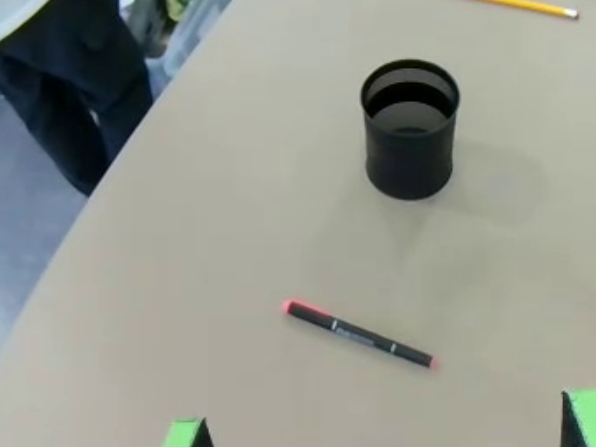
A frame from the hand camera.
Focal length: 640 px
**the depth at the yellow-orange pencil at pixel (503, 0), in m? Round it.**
Approximately 0.68 m.

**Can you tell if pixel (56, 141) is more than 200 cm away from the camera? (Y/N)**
N

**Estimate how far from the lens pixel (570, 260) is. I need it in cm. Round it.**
Somewhere near 52 cm.

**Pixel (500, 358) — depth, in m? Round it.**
Looks like 0.49 m.

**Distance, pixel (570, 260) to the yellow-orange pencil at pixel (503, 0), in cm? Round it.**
Somewhere around 33 cm.

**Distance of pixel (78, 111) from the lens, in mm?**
About 1456 mm.

